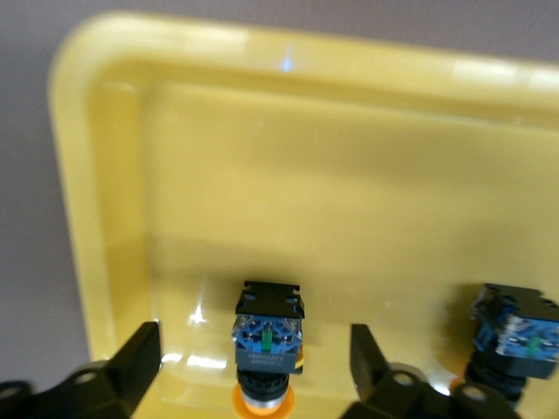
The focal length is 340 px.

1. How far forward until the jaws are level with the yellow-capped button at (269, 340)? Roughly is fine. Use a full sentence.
The approach depth from the fingertips to the yellow-capped button at (269, 340) is about 1 cm.
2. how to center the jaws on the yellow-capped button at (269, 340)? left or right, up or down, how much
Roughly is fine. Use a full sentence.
To aim the arm at the yellow-capped button at (269, 340), jog it 0 cm to the right and 1 cm down.
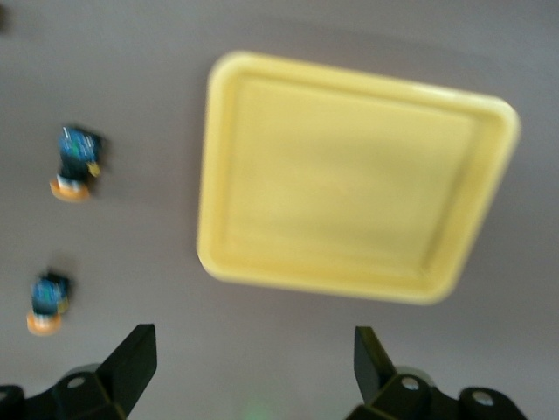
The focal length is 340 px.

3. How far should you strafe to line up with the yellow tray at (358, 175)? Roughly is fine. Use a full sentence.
The horizontal offset in the image from the tool tip to the yellow tray at (358, 175) is 11 cm to the right.
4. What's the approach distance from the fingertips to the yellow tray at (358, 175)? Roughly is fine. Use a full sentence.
In the pointing direction, the distance still to close between the jaws and the yellow tray at (358, 175) is 26 cm.
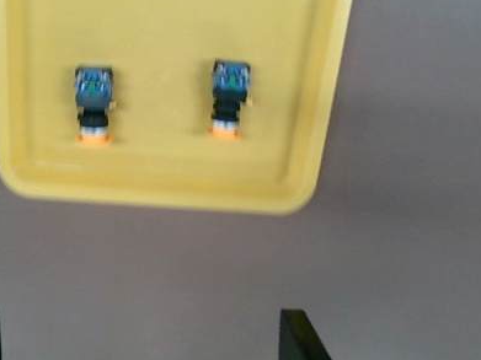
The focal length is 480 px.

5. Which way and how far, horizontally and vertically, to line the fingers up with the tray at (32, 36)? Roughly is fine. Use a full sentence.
In the wrist camera view, aligning the jaws with the tray at (32, 36) takes a move of 13 cm to the left and 13 cm up.
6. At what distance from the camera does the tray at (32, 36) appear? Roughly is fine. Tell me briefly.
The depth of the tray at (32, 36) is 47 cm.
